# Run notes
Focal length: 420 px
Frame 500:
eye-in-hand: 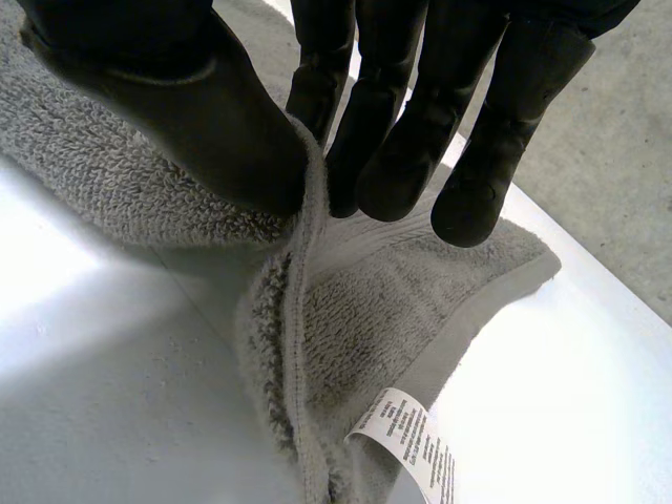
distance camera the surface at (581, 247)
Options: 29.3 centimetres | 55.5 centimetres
55.5 centimetres

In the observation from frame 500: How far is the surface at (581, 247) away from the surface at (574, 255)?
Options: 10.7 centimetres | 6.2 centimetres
6.2 centimetres

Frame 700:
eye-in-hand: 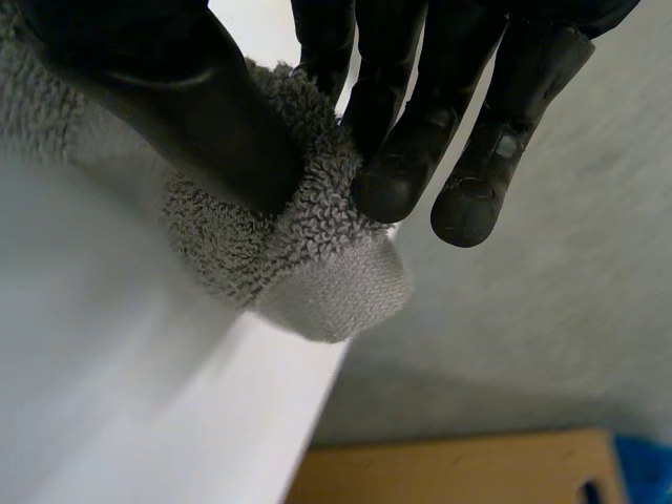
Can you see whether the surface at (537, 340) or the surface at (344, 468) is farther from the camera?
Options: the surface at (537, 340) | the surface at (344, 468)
the surface at (344, 468)

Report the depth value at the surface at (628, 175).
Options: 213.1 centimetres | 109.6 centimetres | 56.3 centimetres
56.3 centimetres

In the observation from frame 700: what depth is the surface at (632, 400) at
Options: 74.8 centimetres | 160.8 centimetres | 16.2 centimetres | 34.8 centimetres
74.8 centimetres

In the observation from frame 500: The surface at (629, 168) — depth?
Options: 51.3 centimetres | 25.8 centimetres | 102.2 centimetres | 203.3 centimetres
51.3 centimetres

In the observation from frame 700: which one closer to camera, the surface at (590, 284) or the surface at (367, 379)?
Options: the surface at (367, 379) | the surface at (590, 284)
the surface at (590, 284)

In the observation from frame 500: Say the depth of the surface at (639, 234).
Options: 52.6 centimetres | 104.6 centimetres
52.6 centimetres

